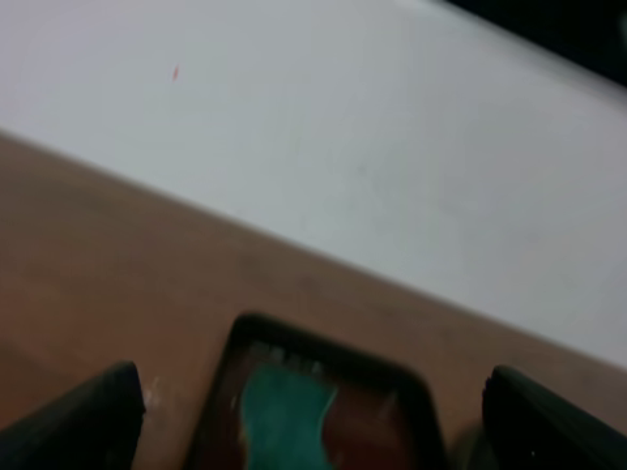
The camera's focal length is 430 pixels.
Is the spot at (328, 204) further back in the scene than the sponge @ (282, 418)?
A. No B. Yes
B
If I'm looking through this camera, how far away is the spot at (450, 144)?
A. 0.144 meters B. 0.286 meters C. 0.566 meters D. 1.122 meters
C
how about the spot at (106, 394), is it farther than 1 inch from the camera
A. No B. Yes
B
